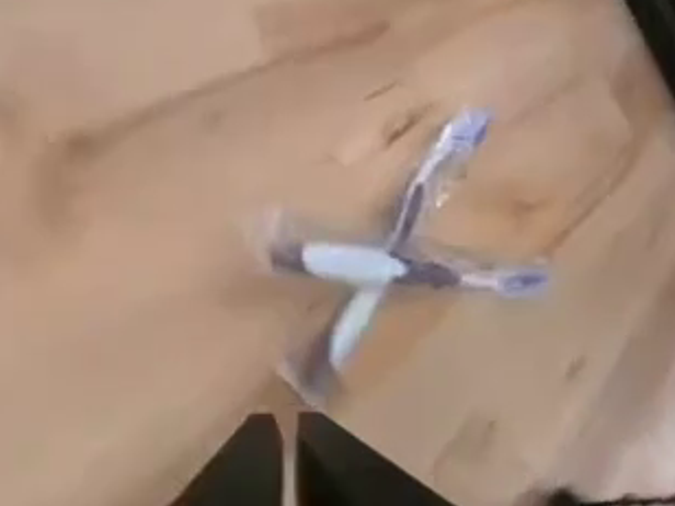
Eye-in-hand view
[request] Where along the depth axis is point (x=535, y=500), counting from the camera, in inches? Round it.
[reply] 13 in, roughly.
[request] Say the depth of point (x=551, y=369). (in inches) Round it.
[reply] Maybe 15 in.
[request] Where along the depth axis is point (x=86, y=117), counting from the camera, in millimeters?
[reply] Point (x=86, y=117) sits about 226 mm away.
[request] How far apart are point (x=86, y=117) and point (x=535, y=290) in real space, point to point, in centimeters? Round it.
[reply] roughly 25 cm
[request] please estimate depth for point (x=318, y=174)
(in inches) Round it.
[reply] 12 in from the camera.
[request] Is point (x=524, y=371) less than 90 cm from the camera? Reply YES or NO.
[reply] YES
